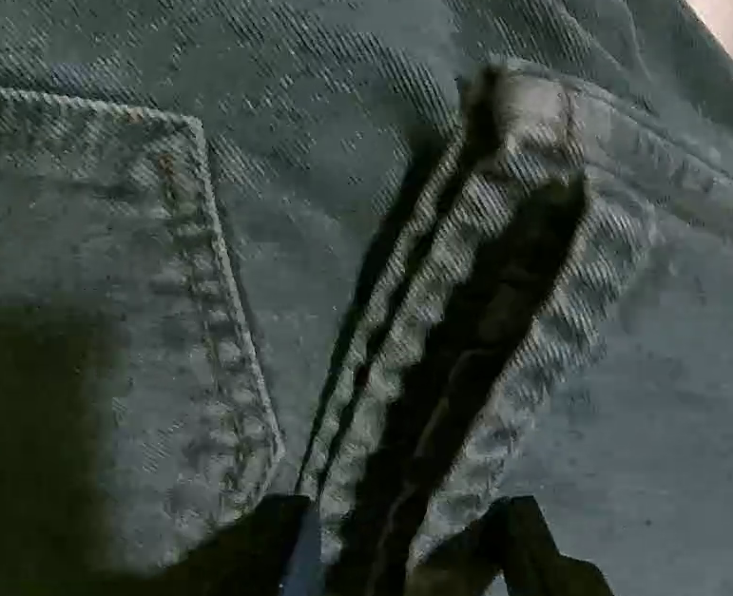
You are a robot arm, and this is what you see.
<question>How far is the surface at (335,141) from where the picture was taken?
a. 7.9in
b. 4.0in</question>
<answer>b</answer>
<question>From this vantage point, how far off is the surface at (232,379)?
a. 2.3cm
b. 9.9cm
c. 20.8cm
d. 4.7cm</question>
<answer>b</answer>
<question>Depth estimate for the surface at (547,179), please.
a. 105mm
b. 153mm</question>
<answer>a</answer>
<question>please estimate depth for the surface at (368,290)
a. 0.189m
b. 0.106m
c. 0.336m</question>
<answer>b</answer>
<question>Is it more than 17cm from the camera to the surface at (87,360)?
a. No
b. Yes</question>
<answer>a</answer>
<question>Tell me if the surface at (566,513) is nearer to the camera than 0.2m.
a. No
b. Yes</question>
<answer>b</answer>
